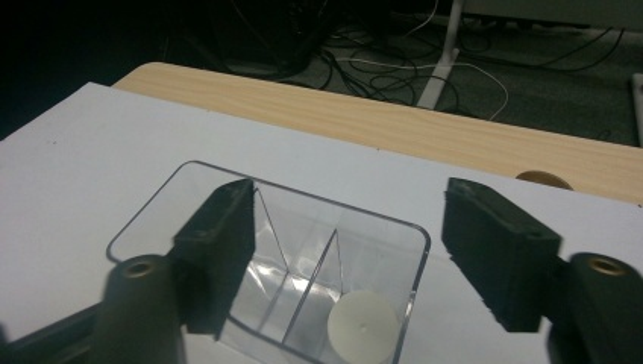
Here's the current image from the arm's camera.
camera distance: the point at (434,307) less than the point at (613,120)?
=> yep
How far is the point at (434,307) from the point at (613,120)?
=> Taking depth into account, the point at (434,307) and the point at (613,120) are 131.4 centimeters apart.
Looking at this photo, is the point at (475,334) or the point at (390,78) farther from where the picture was taken?
=> Comparing how far the point at (475,334) and the point at (390,78) are from the camera, the farther is the point at (390,78).
Checking: how far is the point at (536,337) from my camera right now?
=> Seen from the camera, the point at (536,337) lies at a depth of 19.1 centimeters.
Find the distance between the point at (96,181) and the camera.
=> The distance from the camera to the point at (96,181) is 31.1 centimeters.
How far would I have to move to get from the point at (536,337) to the point at (475,334) in a straight line?
=> The estimated distance from the point at (475,334) to the point at (536,337) is 3.4 centimeters.
